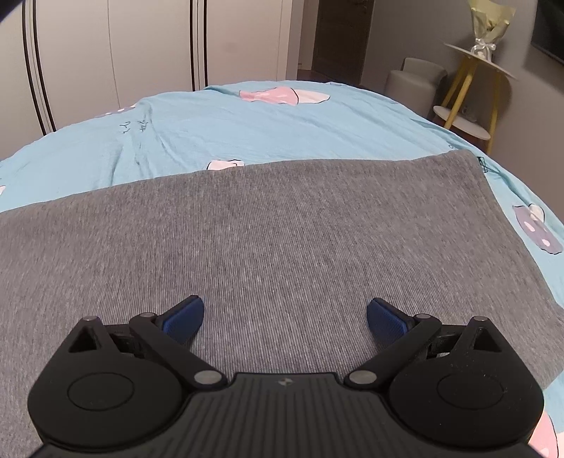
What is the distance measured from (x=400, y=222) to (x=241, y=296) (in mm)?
130

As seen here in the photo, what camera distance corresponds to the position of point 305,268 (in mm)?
159

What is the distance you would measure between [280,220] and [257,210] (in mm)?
18

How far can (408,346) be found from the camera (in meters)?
0.069

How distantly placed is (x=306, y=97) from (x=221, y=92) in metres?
0.174

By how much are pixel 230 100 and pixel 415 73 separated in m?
1.577

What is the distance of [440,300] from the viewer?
15.1 cm

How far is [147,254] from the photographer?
0.505 feet

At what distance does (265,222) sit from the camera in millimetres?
175

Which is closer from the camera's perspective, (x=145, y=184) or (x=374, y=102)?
(x=145, y=184)

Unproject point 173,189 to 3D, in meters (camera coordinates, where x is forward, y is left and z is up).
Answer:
(0.187, 0.088, 0.039)

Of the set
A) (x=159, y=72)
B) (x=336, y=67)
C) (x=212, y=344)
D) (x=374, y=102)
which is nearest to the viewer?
(x=212, y=344)

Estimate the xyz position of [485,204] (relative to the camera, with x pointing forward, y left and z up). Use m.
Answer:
(0.195, -0.187, 0.033)

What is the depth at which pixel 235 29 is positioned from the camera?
877 millimetres

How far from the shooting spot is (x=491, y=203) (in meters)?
0.193

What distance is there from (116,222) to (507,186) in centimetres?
43.9

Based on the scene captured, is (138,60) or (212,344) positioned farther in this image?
(138,60)

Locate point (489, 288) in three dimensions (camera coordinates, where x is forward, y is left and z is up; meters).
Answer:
(0.153, -0.154, -0.037)

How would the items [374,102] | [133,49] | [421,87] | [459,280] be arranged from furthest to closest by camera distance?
[421,87] > [133,49] > [374,102] > [459,280]

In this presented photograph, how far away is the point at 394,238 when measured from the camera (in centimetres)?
18.1

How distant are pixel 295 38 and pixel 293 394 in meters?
1.396

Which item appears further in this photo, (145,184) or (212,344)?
(145,184)

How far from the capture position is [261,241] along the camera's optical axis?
0.167m
